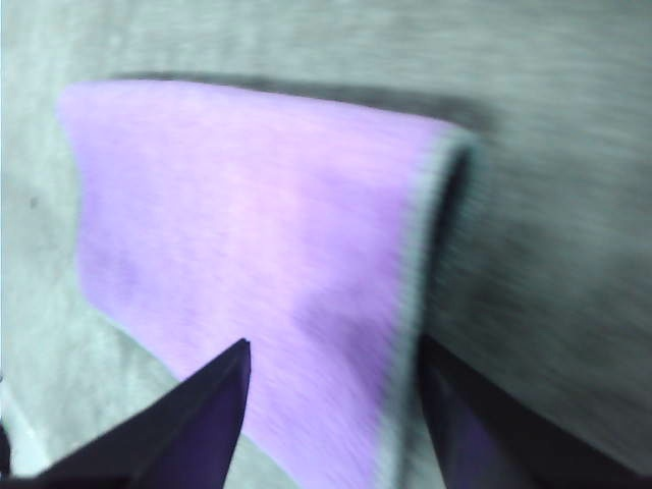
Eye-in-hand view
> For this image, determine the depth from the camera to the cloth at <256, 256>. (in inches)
Roughly 6.1 inches
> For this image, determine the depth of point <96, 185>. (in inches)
Roughly 9.3 inches
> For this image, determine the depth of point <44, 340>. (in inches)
Roughly 13.8 inches
